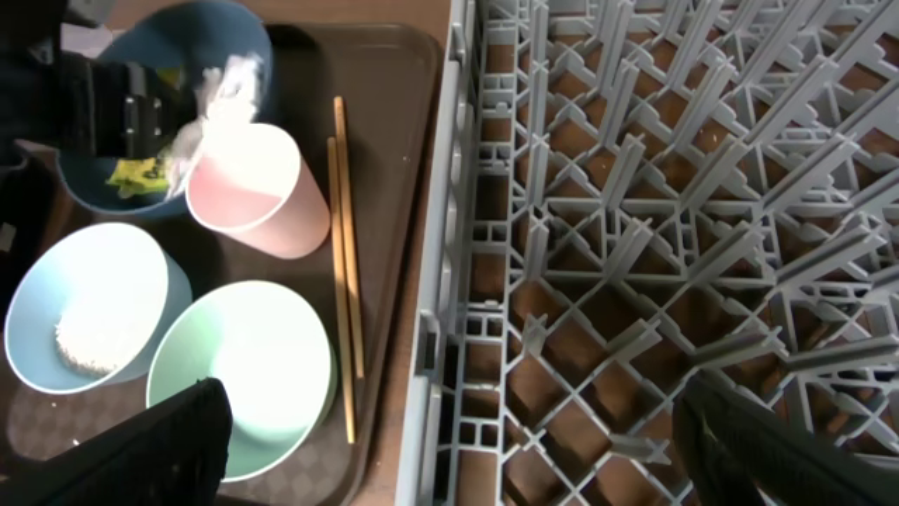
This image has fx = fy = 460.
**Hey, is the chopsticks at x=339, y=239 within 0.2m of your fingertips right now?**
Nope.

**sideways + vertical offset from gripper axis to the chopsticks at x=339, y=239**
0.082m left, 0.065m down.

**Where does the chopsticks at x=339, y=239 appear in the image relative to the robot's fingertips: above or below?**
Above.

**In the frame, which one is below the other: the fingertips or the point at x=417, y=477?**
The point at x=417, y=477.

